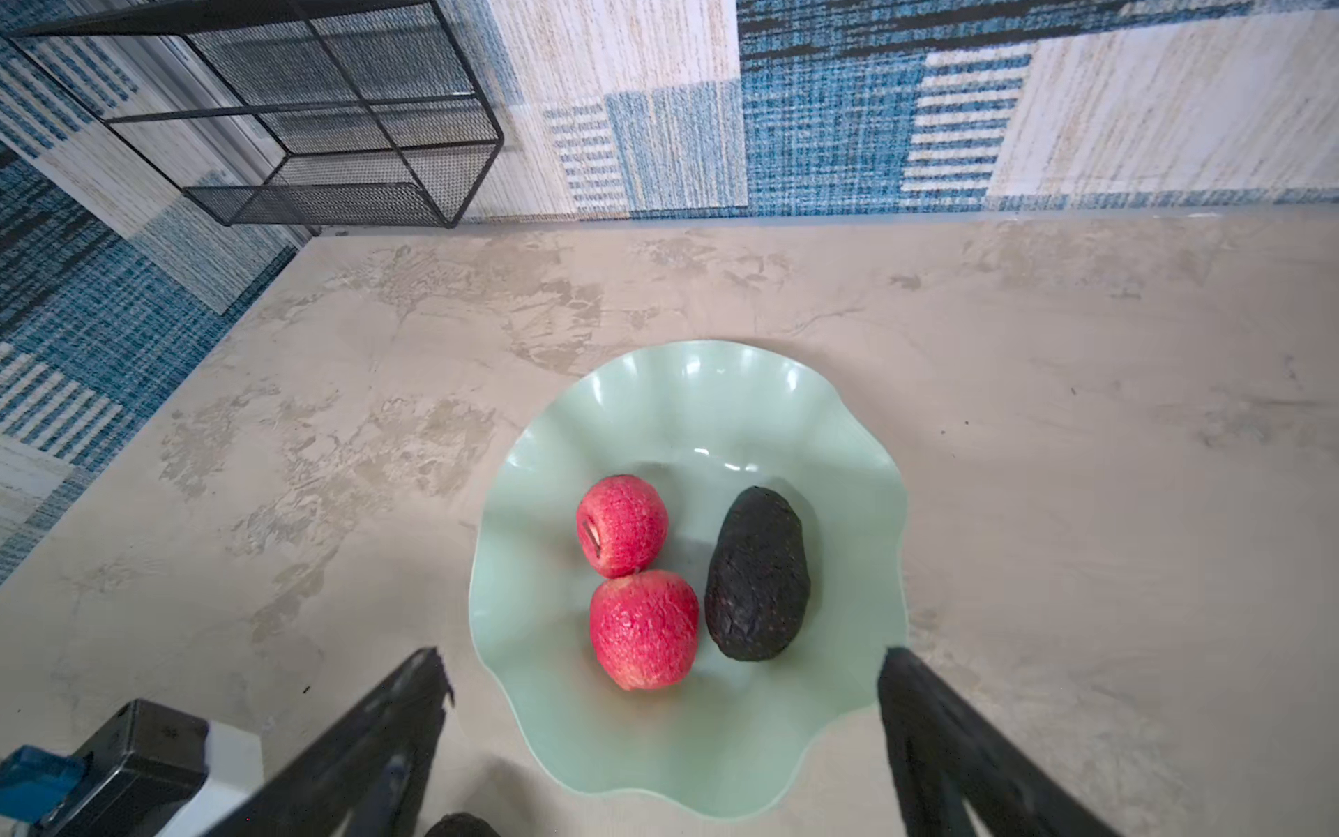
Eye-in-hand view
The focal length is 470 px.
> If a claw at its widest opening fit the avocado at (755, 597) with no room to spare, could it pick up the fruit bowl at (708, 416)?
no
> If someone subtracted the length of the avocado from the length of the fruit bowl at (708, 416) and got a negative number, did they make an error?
yes
